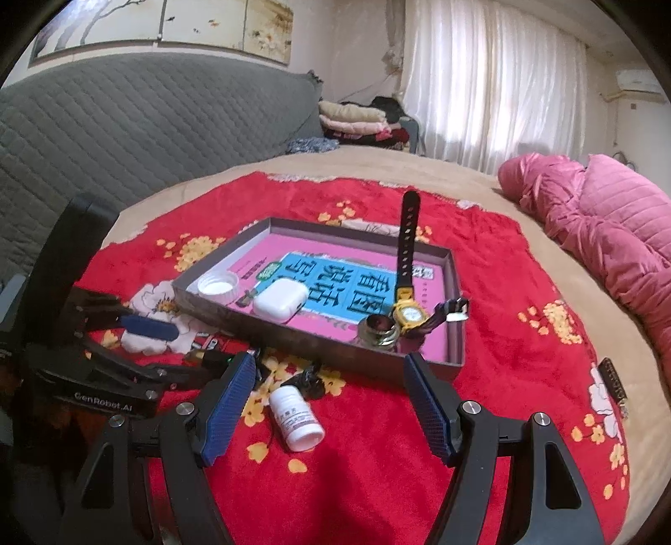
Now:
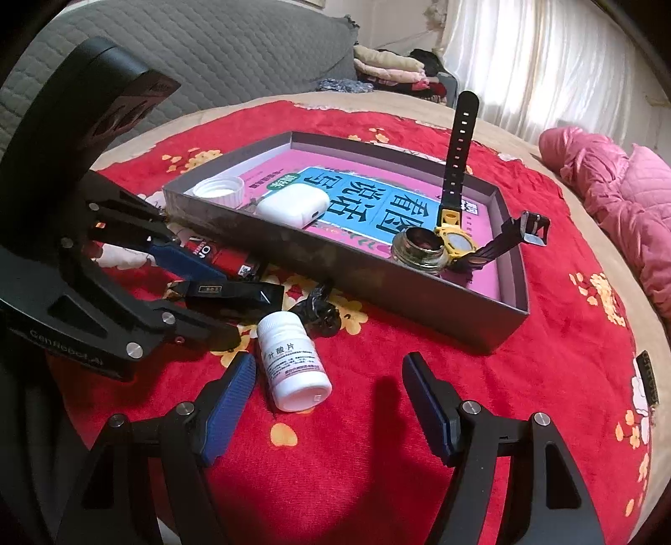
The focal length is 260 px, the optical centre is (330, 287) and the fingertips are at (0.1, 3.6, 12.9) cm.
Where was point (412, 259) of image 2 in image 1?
[372, 339]
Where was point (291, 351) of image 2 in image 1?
[295, 412]
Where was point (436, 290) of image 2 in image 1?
[391, 360]
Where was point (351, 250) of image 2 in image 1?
[327, 339]
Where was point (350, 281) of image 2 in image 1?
[332, 356]
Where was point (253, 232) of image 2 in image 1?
[251, 324]
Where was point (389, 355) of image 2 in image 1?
[364, 408]
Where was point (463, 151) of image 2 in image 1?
[411, 239]
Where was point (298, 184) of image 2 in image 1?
[281, 279]
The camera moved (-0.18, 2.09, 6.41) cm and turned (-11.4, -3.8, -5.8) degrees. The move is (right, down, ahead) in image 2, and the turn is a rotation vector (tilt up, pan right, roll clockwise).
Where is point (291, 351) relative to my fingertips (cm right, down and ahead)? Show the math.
In image 1: (295, 412)
Lens distortion: too large to triangulate
Depth ≈ 11.2 cm
Right of the camera = (x − centre x) × depth / focal length = (291 − 330) × 11.2 / 260 = -1.7 cm
Down from the camera = (y − centre y) × depth / focal length = (351 − 287) × 11.2 / 260 = 2.8 cm
From the fingertips = (right, down, depth) − fingertips = (-1.7, 2.8, 11.2) − (0.1, 3.6, 12.9) = (-1.8, -0.8, -1.7) cm
Between the fingers? maybe
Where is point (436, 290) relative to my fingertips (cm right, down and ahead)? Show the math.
In image 1: (391, 360)
Lens distortion: too large to triangulate
Depth ≈ 13.2 cm
Right of the camera ≈ 5.7 cm
Down from the camera ≈ 0.2 cm
From the fingertips = (right, down, depth) − fingertips = (5.7, 0.2, 13.2) − (0.1, 3.6, 12.9) = (5.6, -3.4, 0.3) cm
Between the fingers? no
